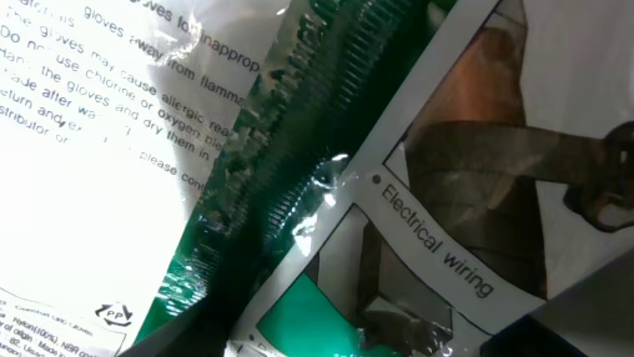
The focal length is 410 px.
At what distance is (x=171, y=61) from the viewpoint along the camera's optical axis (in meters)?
0.075

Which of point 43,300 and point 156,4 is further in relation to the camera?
point 43,300

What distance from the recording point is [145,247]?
9.3cm

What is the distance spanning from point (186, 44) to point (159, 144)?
0.021 meters

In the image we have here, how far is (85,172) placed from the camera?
88mm

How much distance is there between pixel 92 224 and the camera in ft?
0.304

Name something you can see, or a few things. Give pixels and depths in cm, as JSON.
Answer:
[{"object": "glove package", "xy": [136, 137], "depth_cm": 8.2}]

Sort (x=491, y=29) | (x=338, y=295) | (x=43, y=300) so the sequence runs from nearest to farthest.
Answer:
(x=491, y=29), (x=338, y=295), (x=43, y=300)

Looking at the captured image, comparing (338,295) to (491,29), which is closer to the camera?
(491,29)

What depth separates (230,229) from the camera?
0.086 meters

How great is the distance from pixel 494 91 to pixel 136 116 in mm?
66

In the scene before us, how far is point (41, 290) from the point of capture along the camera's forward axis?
102 millimetres

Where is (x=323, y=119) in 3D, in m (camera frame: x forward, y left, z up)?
(0.073, -0.001, 0.011)

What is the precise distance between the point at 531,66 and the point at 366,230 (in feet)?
0.133

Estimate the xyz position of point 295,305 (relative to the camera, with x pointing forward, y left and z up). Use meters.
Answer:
(0.087, 0.004, -0.027)

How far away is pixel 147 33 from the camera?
0.242 feet

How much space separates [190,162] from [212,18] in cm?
2.8

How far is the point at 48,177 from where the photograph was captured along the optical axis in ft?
0.295
